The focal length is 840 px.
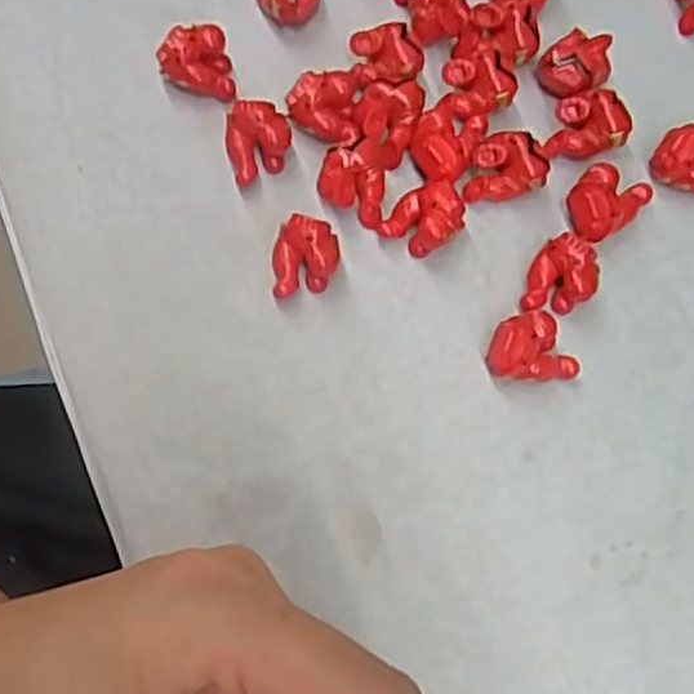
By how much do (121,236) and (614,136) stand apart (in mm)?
142

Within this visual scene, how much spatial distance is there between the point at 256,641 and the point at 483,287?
13.7 cm

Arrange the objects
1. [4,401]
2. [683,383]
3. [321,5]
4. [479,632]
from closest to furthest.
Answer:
[479,632], [683,383], [321,5], [4,401]

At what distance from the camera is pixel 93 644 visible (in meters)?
0.139

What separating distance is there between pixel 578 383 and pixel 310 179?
9.6cm

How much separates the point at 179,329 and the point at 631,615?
0.469 feet

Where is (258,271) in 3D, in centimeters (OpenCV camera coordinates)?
(-2.5, -2.1, 24.0)

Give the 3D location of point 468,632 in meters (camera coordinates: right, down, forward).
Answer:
(0.032, 0.074, 0.213)

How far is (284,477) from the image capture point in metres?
0.221

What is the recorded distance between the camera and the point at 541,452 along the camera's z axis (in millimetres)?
228

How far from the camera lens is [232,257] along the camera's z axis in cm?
24.1

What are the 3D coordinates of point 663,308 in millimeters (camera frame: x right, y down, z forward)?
(89, -10, 240)

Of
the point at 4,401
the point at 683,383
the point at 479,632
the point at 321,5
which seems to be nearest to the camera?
the point at 479,632

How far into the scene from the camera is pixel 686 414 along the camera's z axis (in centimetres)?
23.2

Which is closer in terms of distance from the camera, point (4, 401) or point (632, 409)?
point (632, 409)

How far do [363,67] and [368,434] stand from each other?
0.107m

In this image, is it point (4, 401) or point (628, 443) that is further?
point (4, 401)

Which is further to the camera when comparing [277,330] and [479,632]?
[277,330]

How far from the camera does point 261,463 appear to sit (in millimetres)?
221

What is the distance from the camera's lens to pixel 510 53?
0.253m

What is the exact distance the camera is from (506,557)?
21.9 centimetres

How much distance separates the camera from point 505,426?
22.9 centimetres

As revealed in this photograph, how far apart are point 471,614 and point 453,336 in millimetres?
76
